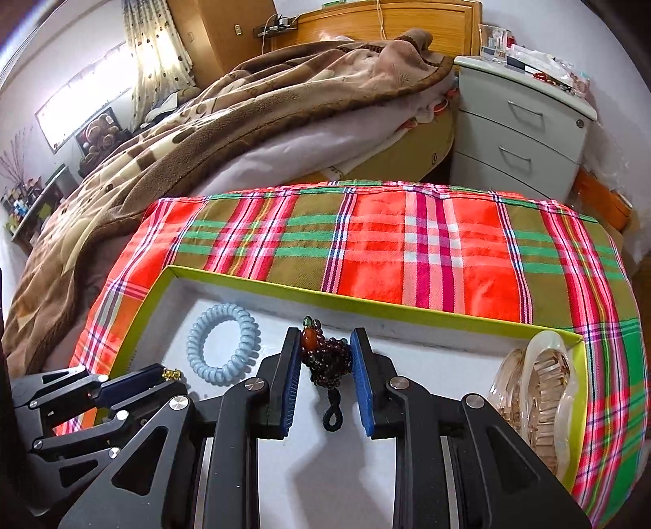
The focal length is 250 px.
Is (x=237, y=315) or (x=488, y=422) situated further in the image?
(x=237, y=315)

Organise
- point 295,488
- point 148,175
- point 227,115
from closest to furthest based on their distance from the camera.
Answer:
point 295,488 < point 148,175 < point 227,115

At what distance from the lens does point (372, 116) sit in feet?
1.36

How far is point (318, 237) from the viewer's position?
0.19 meters

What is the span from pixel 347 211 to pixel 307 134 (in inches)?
10.77

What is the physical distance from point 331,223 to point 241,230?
0.273 feet

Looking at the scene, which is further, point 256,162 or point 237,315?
point 256,162

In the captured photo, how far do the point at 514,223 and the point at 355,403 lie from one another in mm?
184

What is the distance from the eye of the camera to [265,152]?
37.2 centimetres

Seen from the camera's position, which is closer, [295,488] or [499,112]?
[295,488]

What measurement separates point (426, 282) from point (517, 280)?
0.07m

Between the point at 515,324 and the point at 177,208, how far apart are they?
0.33 meters

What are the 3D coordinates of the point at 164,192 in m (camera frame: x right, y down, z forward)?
(-0.274, -0.139, 0.351)

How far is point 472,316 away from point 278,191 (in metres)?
0.20

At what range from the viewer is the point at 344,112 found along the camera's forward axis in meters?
0.39

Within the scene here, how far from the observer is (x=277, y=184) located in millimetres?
412

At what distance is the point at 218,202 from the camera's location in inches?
9.53

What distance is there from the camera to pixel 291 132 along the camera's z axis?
380mm

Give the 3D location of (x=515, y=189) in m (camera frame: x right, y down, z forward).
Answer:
(0.557, -0.242, 0.539)

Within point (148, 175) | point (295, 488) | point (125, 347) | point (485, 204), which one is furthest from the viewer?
point (148, 175)

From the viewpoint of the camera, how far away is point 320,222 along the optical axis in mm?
194

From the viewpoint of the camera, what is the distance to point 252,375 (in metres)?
0.14

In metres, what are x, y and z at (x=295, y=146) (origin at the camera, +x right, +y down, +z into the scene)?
(-0.048, -0.214, 0.383)
